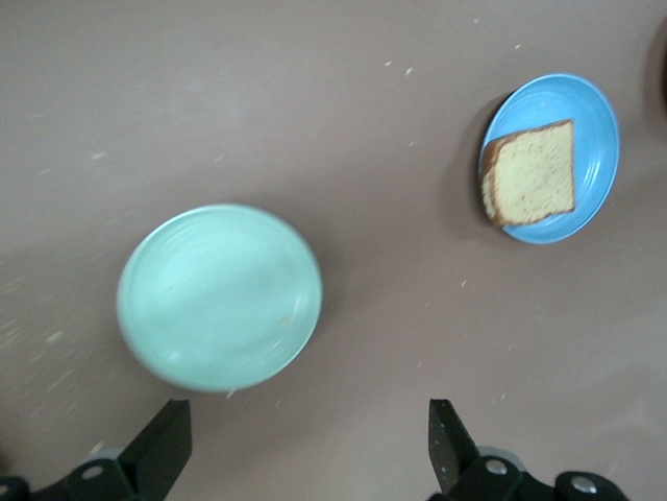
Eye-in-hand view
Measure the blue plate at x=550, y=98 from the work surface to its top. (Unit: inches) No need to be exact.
1 inch
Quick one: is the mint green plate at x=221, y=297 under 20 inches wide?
yes
